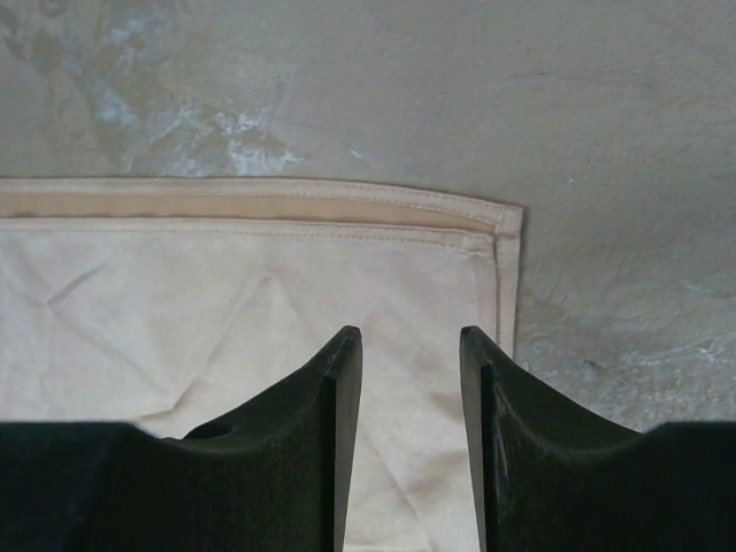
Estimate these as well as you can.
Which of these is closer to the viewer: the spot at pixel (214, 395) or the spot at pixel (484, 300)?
the spot at pixel (484, 300)
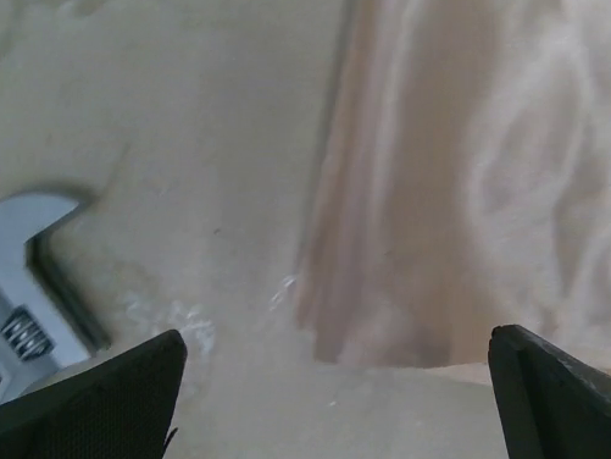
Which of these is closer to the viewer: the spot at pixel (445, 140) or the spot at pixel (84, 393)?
the spot at pixel (84, 393)
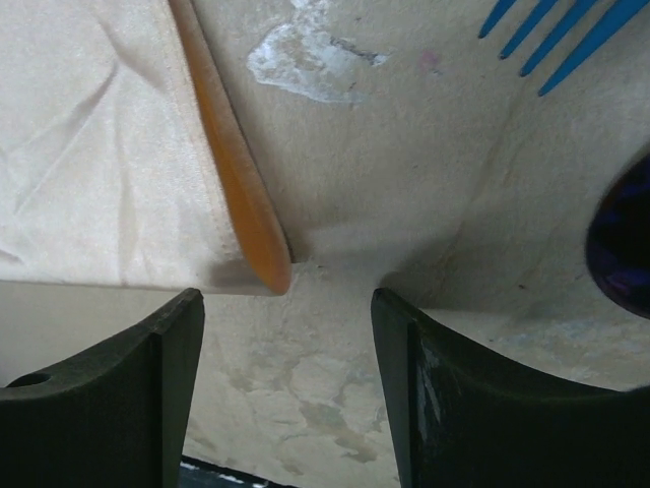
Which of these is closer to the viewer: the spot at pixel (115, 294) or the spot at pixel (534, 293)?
the spot at pixel (534, 293)
